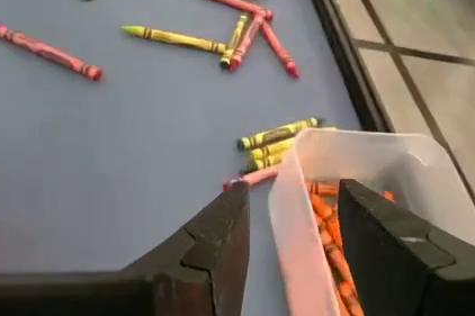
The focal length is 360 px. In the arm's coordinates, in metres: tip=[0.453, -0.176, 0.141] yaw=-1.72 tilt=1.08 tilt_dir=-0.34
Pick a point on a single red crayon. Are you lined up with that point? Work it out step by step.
Single red crayon: pixel (45, 52)
Going straight down, the gripper lands at: (195, 312)
Offset right in the image ≈ -0.137 m
Offset up in the image ≈ 0.165 m
Image right, in the arm's axes = (cos(yaw), sin(yaw)) = (cos(-1.72), sin(-1.72)) = (-0.149, -0.989)
Image up, in the arm's axes = (-sin(yaw), cos(yaw)) = (0.989, -0.149)
Move = offset right × image right + offset up × image up = -0.137 × (-0.149, -0.989) + 0.165 × (0.989, -0.149) = (0.184, 0.111) m
New position = tip + move = (0.453, -0.176) + (0.184, 0.111) = (0.637, -0.065) m
Distance to move = √(0.184² + 0.111²) = 0.215 m
Lined up (within 0.02 m)? 0.215 ≥ 0.02, so no
